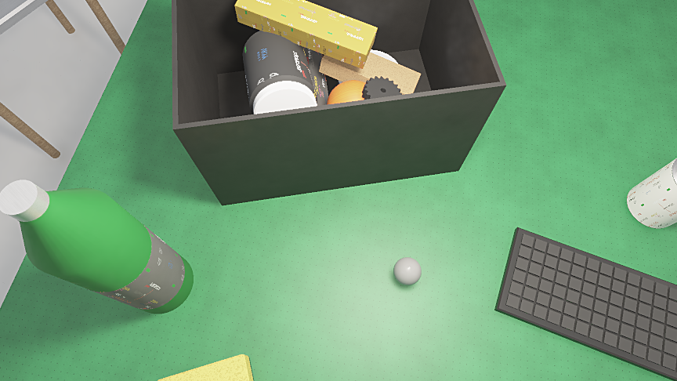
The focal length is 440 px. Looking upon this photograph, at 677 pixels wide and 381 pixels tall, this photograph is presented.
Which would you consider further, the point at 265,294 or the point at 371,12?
the point at 371,12

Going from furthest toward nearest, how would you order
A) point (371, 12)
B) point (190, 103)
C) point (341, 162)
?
point (371, 12) → point (341, 162) → point (190, 103)

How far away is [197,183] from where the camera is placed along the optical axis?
2.276 ft

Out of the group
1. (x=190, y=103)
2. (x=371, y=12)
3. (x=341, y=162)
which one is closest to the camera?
(x=190, y=103)

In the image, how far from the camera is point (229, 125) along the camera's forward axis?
0.488 meters

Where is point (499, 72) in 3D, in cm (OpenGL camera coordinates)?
(18.9, 13.8, -51.0)

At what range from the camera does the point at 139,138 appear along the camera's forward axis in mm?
728

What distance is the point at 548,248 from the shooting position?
0.633m

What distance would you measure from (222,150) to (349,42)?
0.215 metres

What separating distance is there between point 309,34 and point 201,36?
0.704 ft

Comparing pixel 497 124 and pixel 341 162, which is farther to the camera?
pixel 497 124

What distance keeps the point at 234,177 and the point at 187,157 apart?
0.512ft

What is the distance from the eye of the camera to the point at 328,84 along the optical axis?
2.526 feet

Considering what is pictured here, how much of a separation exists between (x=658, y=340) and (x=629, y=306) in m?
0.052

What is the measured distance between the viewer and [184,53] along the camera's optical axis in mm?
557

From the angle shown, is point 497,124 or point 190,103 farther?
point 497,124

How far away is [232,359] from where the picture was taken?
0.552m

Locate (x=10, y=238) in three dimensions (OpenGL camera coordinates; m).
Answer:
(-0.986, -0.145, -1.320)

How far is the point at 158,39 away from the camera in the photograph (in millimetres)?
815

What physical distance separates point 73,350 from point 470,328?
542 millimetres

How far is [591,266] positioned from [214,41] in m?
0.669

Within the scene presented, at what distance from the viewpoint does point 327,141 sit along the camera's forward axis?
1.814ft

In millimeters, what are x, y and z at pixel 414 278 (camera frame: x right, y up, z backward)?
(105, -121, -599)
